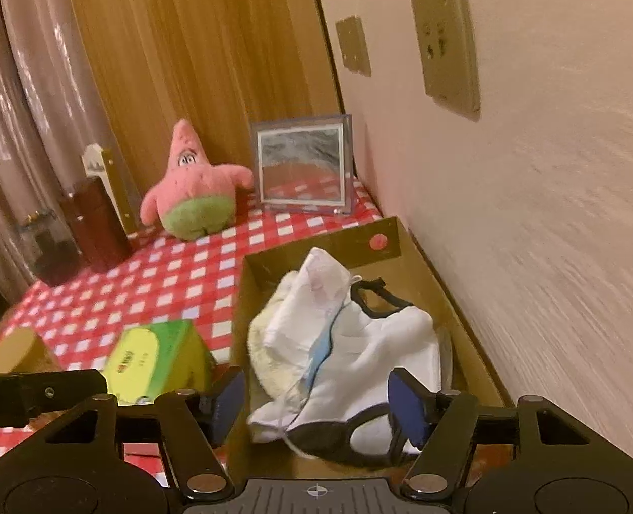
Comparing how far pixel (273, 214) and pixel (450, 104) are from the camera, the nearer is pixel (450, 104).
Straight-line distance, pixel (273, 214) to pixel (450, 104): 52.2 cm.
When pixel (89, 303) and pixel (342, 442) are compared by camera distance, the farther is pixel (89, 303).
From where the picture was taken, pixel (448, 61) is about 22.5 cm away.
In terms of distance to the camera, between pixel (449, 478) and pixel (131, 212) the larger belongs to pixel (131, 212).
